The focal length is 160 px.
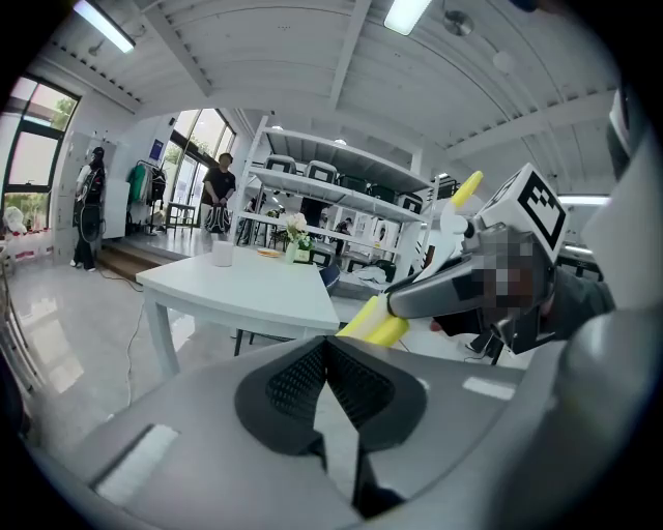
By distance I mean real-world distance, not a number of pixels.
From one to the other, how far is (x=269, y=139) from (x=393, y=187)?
5.404ft

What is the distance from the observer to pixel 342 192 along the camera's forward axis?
1.35 metres

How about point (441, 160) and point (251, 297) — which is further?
point (441, 160)

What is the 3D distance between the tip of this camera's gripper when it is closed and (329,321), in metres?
0.29

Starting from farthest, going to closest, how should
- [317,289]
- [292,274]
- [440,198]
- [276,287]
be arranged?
[440,198]
[292,274]
[317,289]
[276,287]

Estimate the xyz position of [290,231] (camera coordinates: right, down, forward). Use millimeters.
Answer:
(-201, -172, 819)

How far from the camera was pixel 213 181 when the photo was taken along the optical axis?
6.317 feet

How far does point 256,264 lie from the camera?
727 mm

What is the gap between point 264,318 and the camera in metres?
0.35

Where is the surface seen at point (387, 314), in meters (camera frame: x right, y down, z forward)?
(0.054, 0.046, 0.131)

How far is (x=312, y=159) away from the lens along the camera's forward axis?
1703 mm

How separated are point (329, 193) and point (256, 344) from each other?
1.61 meters

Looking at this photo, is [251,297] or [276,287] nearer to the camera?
[251,297]

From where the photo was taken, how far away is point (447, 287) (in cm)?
9.6

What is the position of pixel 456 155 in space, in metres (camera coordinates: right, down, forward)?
(1.994, -1.670, 1.713)

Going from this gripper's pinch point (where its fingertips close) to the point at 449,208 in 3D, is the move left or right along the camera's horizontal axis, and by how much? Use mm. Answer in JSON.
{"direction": "right", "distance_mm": 128}

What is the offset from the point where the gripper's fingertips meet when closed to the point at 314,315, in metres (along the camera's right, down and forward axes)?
(-0.043, 0.084, 0.285)

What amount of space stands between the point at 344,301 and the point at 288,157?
1895 mm

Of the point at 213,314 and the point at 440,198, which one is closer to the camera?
the point at 213,314

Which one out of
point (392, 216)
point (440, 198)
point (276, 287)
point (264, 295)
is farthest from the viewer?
point (440, 198)

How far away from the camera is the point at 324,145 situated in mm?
1319

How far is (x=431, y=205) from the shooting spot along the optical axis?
1507mm

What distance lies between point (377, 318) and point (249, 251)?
1063 mm

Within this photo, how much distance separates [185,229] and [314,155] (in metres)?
4.51

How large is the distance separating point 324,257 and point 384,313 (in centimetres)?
150.2

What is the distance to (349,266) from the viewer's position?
5.605ft

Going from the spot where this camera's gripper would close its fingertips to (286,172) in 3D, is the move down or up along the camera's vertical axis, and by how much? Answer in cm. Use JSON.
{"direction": "up", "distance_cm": 95.0}
